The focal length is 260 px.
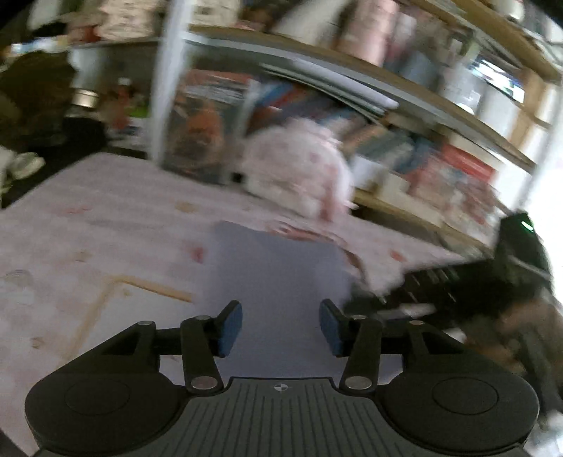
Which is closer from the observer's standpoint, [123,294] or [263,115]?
[123,294]

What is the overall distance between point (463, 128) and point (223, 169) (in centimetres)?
55.2

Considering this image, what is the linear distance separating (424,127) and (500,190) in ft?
0.920

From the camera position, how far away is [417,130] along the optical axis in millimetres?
530

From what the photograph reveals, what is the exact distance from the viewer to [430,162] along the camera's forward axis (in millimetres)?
539

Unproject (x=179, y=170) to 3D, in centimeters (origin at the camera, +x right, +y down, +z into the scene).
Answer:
(-21.3, -14.9, 50.1)

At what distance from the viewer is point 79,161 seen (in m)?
0.507

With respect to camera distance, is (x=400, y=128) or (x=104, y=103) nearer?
(x=400, y=128)

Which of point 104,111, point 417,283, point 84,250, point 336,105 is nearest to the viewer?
point 417,283

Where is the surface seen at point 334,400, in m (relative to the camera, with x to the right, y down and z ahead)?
(0.012, 0.037, 0.053)

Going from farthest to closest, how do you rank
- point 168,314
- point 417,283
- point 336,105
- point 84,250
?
point 336,105 → point 84,250 → point 168,314 → point 417,283

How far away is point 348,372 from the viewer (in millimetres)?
64

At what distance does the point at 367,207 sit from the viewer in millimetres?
567

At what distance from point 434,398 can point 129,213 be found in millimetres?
465

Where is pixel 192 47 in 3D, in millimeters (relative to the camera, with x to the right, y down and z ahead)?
(-214, -464, 471)

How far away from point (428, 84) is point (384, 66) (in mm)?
94

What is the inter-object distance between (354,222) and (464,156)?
0.361m

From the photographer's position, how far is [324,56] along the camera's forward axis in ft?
1.333

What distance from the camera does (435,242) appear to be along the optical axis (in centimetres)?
53.3

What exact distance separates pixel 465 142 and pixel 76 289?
2.653ft

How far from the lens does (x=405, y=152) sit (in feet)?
1.793

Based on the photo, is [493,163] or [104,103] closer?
[493,163]

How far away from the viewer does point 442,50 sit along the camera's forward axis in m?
0.346
